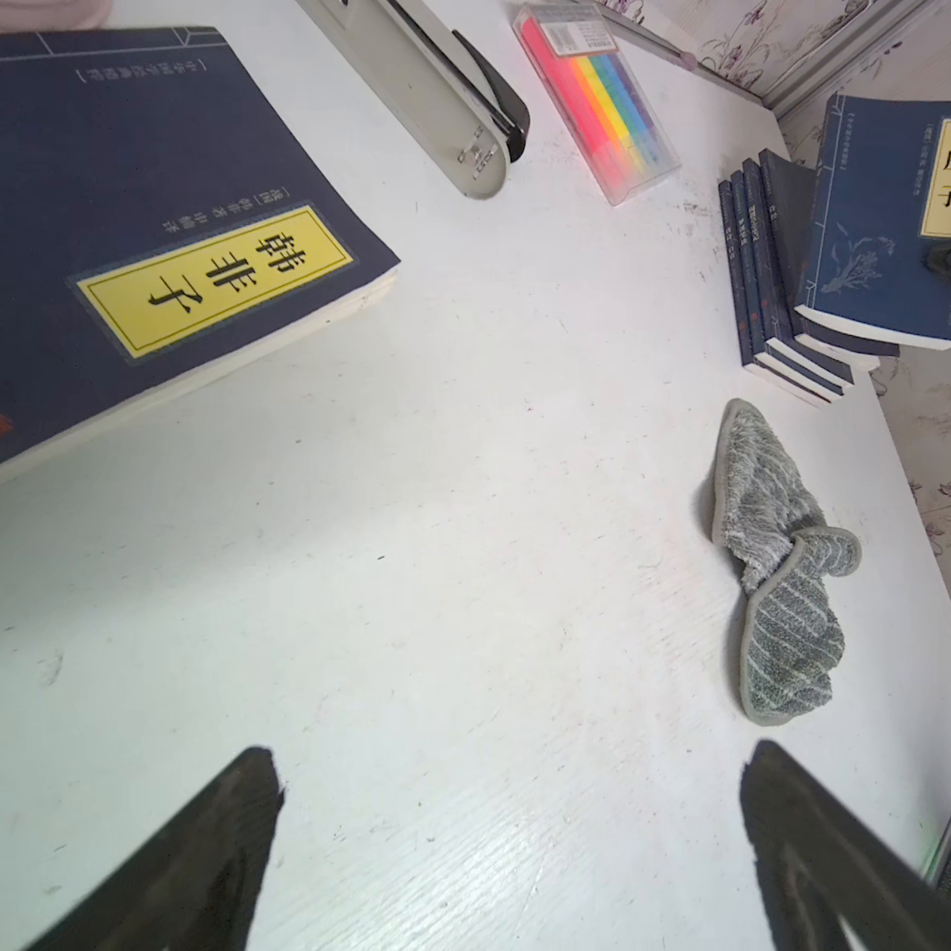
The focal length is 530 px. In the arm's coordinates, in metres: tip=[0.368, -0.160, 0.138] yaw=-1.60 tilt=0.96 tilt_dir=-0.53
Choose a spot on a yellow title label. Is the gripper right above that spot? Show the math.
Yellow title label: at (162, 299)
Going straight down, the gripper lands at: (312, 718)
Offset right in the picture ≈ -0.073 m
Offset up in the picture ≈ 0.132 m
Picture right, in the arm's axes = (cos(yaw), sin(yaw)) = (cos(-1.60), sin(-1.60)) = (-0.029, -1.000)
Picture up, in the arm's axes = (-sin(yaw), cos(yaw)) = (1.000, -0.029)
Move = offset right * picture right + offset up * picture up = -0.073 * (-0.029, -1.000) + 0.132 * (1.000, -0.029) = (0.134, 0.069) m
Target = tip + move = (0.368, -0.160) + (0.134, 0.069) = (0.502, -0.091) m
Distance to move = sqrt(0.134^2 + 0.069^2) = 0.151 m
Lined up (within 0.02 m)? 0.151 >= 0.02, so no
